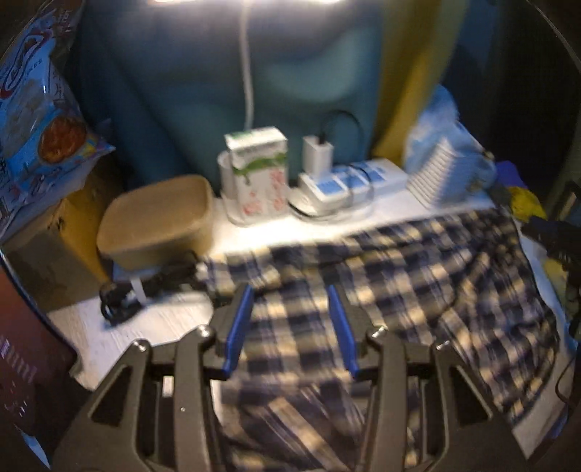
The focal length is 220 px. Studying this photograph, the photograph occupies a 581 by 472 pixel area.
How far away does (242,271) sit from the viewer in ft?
0.691

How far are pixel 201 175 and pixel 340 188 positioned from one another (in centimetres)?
21.2

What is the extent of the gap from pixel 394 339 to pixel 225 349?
63mm

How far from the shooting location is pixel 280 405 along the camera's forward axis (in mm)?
148

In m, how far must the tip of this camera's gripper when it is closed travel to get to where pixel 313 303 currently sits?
0.097

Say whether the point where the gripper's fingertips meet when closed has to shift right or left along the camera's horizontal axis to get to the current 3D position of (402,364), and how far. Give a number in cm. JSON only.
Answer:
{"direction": "right", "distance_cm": 3.8}

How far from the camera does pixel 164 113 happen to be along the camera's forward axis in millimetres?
225

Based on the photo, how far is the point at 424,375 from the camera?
0.204 ft

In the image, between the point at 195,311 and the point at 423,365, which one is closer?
the point at 423,365

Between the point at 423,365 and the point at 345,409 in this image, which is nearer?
the point at 423,365

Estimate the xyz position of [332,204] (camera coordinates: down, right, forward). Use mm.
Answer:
(-42, 61, 307)

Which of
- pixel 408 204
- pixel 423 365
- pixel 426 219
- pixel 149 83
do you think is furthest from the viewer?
pixel 408 204

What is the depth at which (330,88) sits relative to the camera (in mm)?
226

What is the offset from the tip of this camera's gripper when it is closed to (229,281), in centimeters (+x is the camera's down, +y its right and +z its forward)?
(0.9, -5.5, 7.2)

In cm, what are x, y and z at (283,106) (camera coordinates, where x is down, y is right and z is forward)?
(-16.3, -0.7, 25.1)

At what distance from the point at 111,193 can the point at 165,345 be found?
0.327 m

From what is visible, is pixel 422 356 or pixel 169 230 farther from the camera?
pixel 169 230

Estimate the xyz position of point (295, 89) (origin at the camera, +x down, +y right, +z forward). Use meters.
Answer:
(-0.175, 0.009, 0.228)

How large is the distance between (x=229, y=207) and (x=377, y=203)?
22.8 cm

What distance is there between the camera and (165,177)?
31.3 centimetres

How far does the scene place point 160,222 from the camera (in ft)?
0.757

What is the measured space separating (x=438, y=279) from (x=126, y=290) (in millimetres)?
349

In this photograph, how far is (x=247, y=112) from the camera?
25.4cm

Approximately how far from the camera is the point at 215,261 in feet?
0.693

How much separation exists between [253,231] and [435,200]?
0.293 meters

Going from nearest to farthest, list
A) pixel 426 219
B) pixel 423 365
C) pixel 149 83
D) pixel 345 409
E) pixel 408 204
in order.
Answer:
1. pixel 423 365
2. pixel 345 409
3. pixel 149 83
4. pixel 426 219
5. pixel 408 204

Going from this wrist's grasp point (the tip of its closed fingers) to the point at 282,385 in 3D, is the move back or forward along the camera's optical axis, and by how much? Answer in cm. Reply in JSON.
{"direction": "forward", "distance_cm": 3.0}
